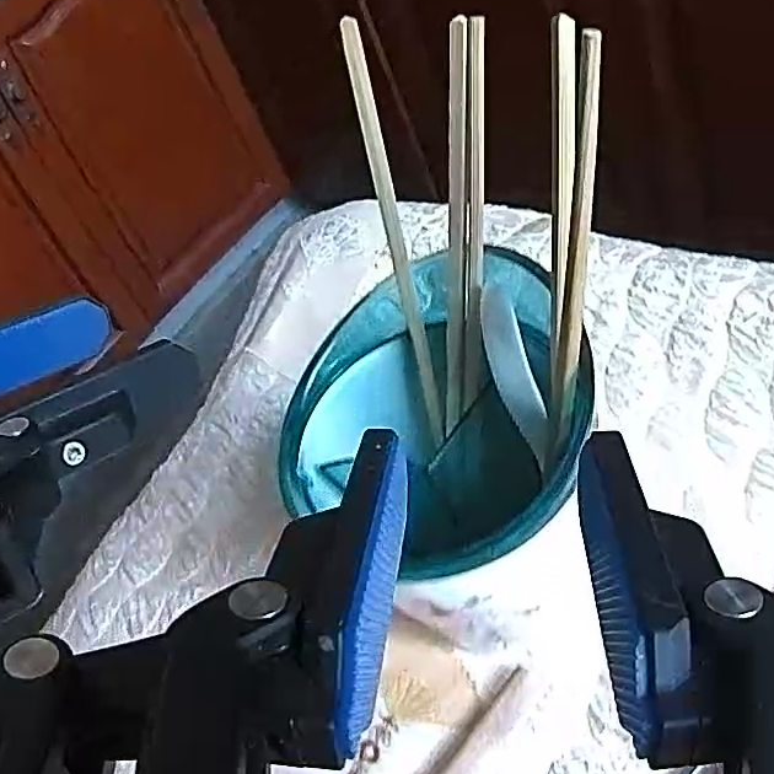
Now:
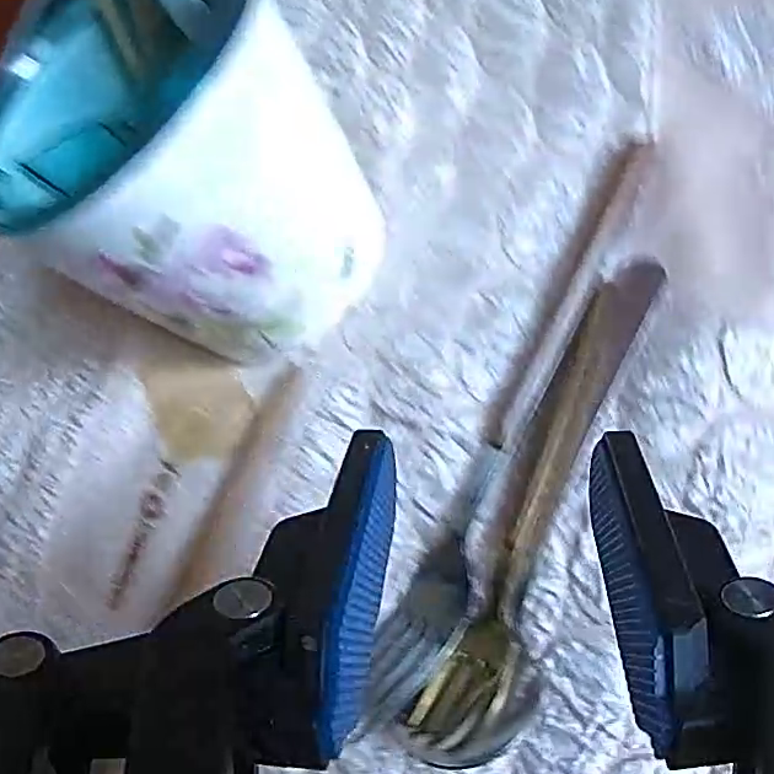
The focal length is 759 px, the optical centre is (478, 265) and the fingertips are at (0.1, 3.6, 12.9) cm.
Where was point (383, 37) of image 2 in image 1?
[622, 387]
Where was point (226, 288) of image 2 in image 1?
[468, 590]
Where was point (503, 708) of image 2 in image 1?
out of view
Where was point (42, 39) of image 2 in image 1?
[352, 346]
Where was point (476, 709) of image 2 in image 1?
out of view
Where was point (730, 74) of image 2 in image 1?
out of view
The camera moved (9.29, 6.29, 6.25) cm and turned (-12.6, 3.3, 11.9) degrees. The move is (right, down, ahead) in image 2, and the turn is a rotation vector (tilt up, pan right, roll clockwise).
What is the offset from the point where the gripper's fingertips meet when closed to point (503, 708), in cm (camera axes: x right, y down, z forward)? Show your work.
In image 1: out of view, so can't triangulate
Depth ≈ 17.7 cm
Right of the camera ≈ 0.6 cm
Down from the camera ≈ 11.7 cm
From the fingertips = (right, down, depth) − fingertips = (0.6, 11.7, 17.7) − (0.1, 3.6, 12.9) = (0.5, 8.1, 4.8) cm
Is that point where the fingertips would close? no
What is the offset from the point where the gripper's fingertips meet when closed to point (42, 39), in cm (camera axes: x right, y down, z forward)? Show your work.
In image 1: (352, 346)
Lens distortion: too large to triangulate
Depth ≈ 23.4 cm
Right of the camera ≈ -15.9 cm
Down from the camera ≈ -8.2 cm
From the fingertips = (right, down, depth) − fingertips = (-15.9, -8.2, 23.4) − (0.1, 3.6, 12.9) = (-16.0, -11.8, 10.5) cm
Is that point where the fingertips would close? no
